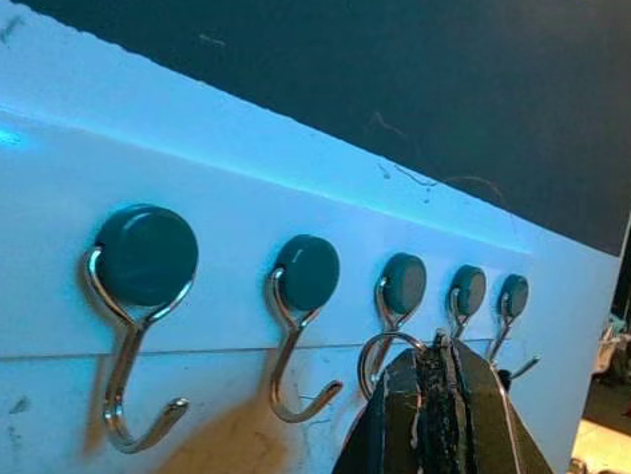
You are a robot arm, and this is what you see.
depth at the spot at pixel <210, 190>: 114 millimetres
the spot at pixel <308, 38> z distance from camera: 134 millimetres
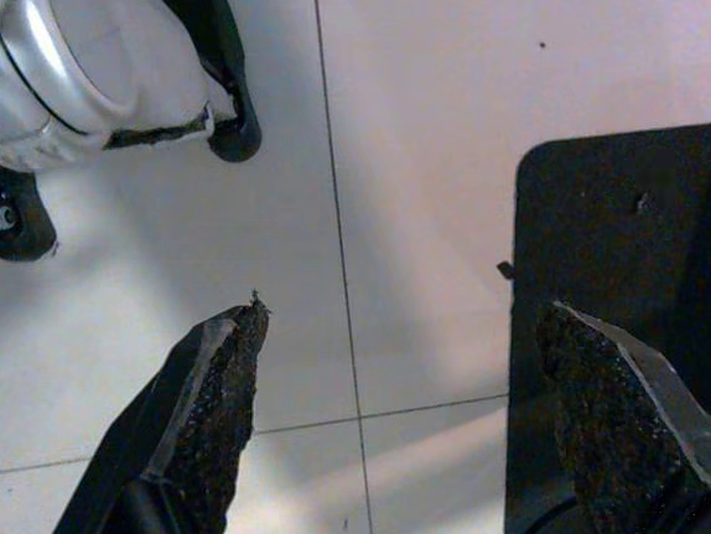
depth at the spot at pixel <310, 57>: 557 millimetres
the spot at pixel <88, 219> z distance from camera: 599 millimetres
